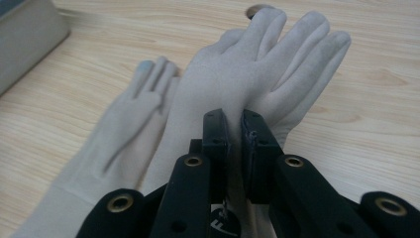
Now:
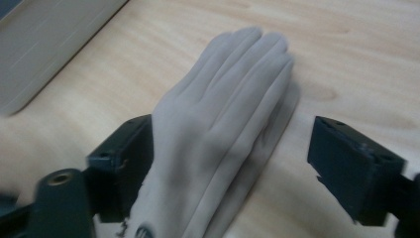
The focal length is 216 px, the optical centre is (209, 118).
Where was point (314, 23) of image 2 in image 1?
[196, 48]
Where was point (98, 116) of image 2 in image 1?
[40, 128]
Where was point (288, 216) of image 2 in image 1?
hidden
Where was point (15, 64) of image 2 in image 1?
out of view
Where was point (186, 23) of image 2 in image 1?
[111, 55]
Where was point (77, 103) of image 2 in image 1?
[17, 122]
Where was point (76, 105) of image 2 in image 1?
[16, 124]
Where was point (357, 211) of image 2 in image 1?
on the gripper
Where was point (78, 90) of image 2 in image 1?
[17, 112]
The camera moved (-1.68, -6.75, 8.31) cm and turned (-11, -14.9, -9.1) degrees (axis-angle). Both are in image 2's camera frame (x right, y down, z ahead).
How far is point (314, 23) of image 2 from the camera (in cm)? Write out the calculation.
In image 1: (196, 48)
Lens distortion: small
Without the rotation = (196, 48) rotated by (11, 14.9, 9.1) degrees = (270, -1)
Parallax in x = 270 - 314 = -44 px
Pixels from centre = 270 - 209 = 61 px
Depth = (focal length * move right - pixels from centre * move ahead) / parallax = (216 * (-1.68) - 61 * 8.31) / (-44) = (-362.88 - 506.91) / (-44) = -869.79 / (-44) = 19.8 cm
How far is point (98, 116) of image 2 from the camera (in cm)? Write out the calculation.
In image 1: (40, 128)
Lens distortion: small
Without the rotation = (40, 128) rotated by (11, 14.9, 9.1) degrees = (118, 68)
Parallax in y = 68 - 116 = -48 px
Pixels from centre = 68 - 118 = -50 px
Depth = (focal length * move down - pixels from centre * move ahead) / parallax = (216 * (-6.75) - (-50) * 8.31) / (-48) = (-1458 - (-415.5)) / (-48) = -1042.5 / (-48) = 21.7 cm
